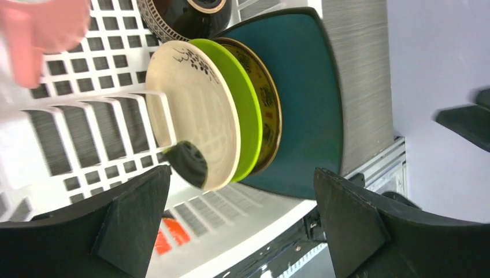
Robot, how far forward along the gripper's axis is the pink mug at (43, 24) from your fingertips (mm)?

Roughly 89 mm

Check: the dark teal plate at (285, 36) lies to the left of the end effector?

No

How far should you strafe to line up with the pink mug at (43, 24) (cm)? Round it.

14 cm to the left

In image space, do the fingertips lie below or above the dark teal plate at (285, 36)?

Below

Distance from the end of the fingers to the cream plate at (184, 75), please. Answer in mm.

Roughly 142 mm

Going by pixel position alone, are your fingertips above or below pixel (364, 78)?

Below

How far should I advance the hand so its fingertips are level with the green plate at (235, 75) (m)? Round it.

Roughly 0.10 m

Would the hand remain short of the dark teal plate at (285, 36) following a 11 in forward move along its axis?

No

